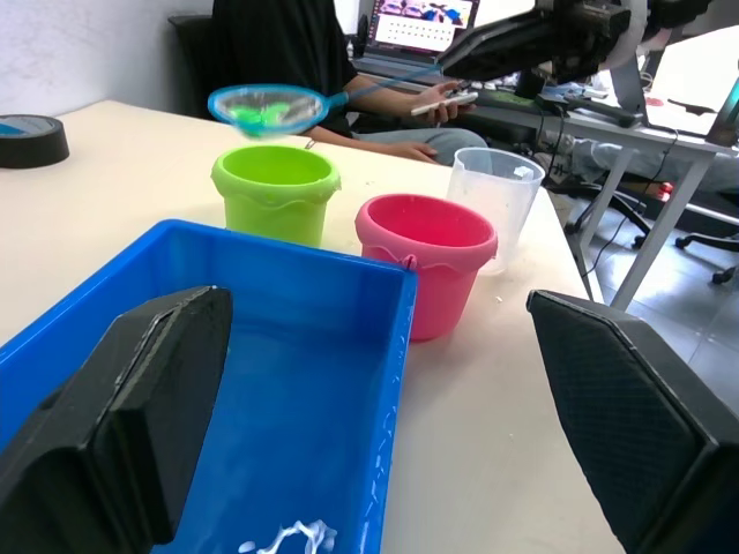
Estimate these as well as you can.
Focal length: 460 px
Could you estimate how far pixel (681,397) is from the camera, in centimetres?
6.0 centimetres.
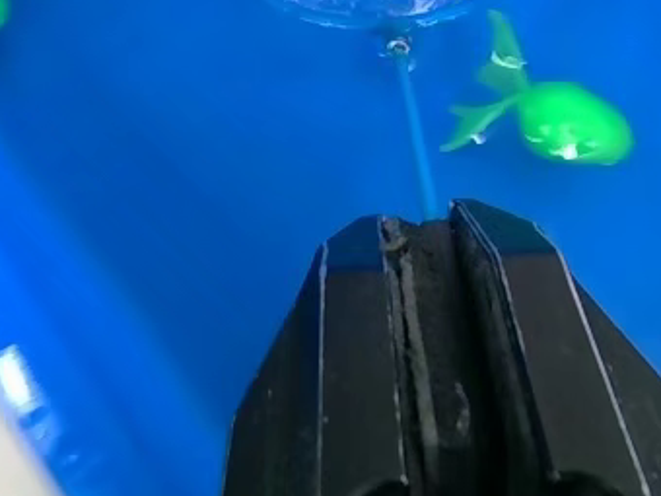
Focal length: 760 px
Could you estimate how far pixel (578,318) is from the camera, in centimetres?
6.6 centimetres.
